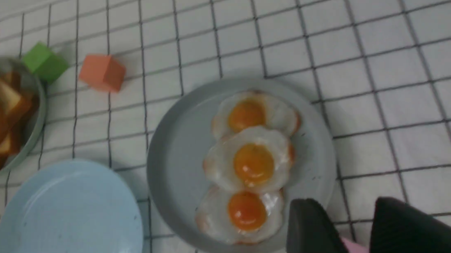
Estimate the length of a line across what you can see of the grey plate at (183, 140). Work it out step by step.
True size ≈ 17.8 cm
Edge pixels: (174, 232), (305, 99)
Apparent size = √((305 - 174)² + (232 - 99)²) = 187 px
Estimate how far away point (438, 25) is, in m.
0.346
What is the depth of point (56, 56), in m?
0.479
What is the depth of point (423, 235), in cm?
9.0
